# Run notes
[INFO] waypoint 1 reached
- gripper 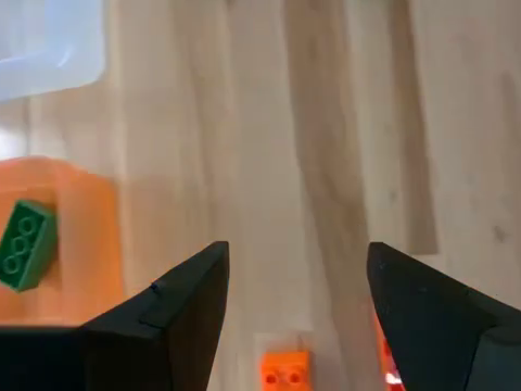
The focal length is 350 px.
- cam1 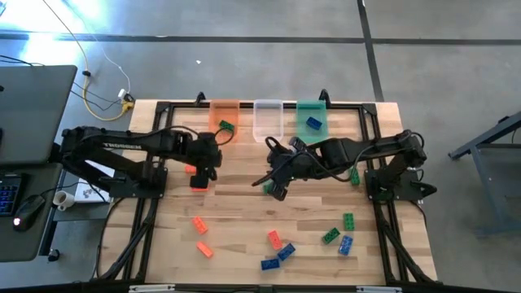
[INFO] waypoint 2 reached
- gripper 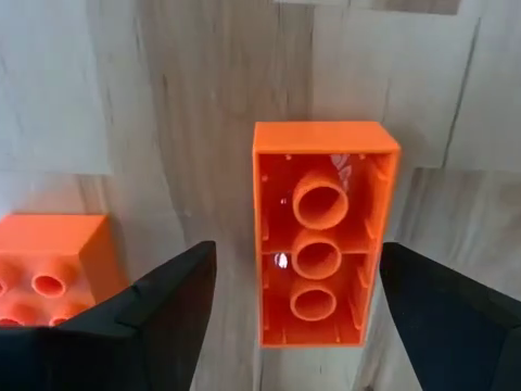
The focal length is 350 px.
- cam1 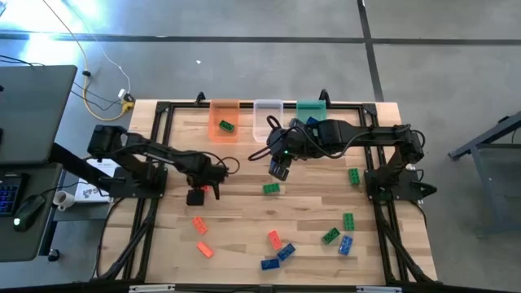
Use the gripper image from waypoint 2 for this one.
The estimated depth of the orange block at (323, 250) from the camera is 9.1 cm.
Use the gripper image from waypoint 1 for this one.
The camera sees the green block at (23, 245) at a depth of 27.0 cm.
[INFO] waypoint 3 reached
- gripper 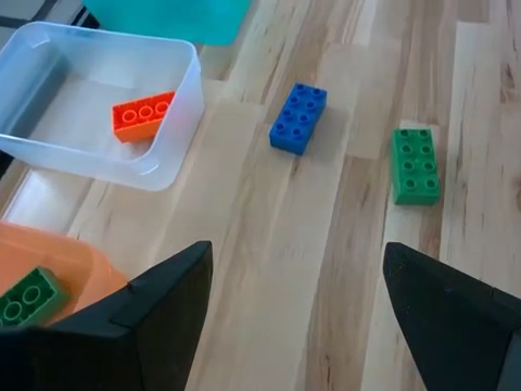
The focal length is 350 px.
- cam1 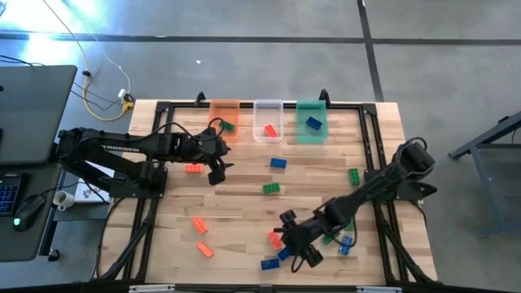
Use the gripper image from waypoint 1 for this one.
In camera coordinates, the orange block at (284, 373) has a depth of 22.7 cm.
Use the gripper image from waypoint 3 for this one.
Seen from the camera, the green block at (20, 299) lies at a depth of 27.1 cm.
